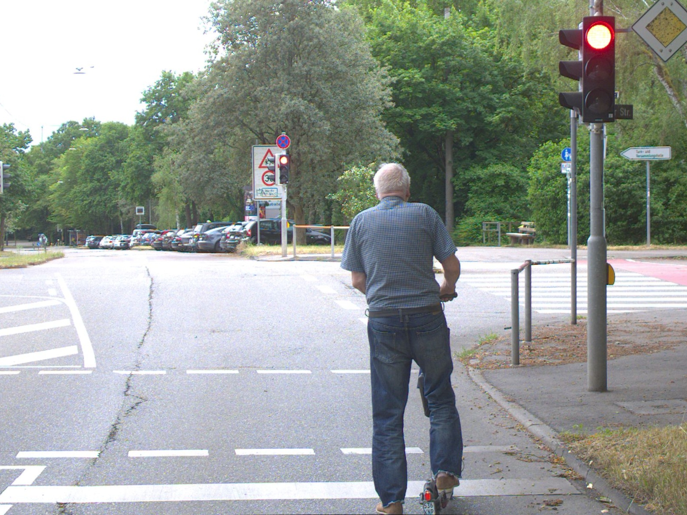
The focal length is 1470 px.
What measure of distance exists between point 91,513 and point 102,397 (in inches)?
191

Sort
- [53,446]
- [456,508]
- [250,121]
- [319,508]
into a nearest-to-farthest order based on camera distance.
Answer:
[456,508] → [319,508] → [53,446] → [250,121]

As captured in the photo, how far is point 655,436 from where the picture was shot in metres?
9.62

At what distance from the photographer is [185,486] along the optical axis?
27.7 ft

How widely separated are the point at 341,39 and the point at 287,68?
2138mm

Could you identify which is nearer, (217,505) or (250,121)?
(217,505)

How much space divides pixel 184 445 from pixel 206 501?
1935 millimetres

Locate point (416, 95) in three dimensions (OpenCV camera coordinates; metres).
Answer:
(3.01, -6.61, 60.55)

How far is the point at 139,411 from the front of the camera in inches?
466

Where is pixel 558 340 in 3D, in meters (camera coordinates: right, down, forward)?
(2.56, 0.98, 17.51)

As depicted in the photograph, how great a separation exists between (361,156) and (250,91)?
457cm

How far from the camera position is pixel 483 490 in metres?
8.36

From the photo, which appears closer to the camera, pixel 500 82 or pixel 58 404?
pixel 58 404

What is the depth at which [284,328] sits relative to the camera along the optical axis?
19275 mm

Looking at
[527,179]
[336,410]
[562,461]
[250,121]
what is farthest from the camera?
[527,179]

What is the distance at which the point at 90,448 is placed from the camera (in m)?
9.84

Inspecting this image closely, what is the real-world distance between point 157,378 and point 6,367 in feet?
5.96

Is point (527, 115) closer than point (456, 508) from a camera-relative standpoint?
No

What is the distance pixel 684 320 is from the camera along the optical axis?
2053cm

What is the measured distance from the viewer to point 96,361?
50.3 feet

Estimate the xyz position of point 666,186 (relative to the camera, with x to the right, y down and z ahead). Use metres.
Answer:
(9.58, -2.08, 43.60)

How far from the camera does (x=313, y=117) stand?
5188 cm

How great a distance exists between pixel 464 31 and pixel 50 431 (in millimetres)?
51514
